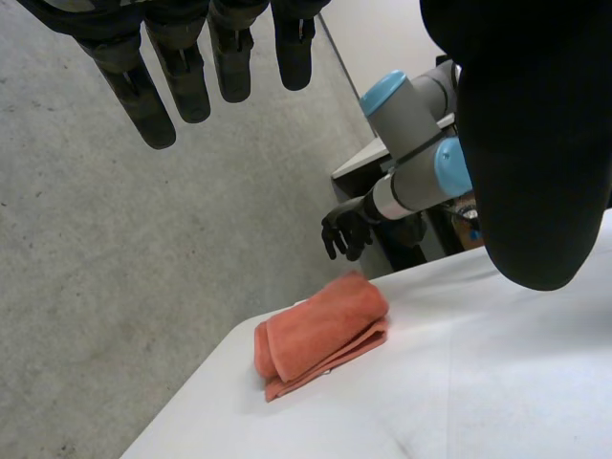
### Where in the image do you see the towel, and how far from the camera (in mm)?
x=321, y=336, 576 millimetres

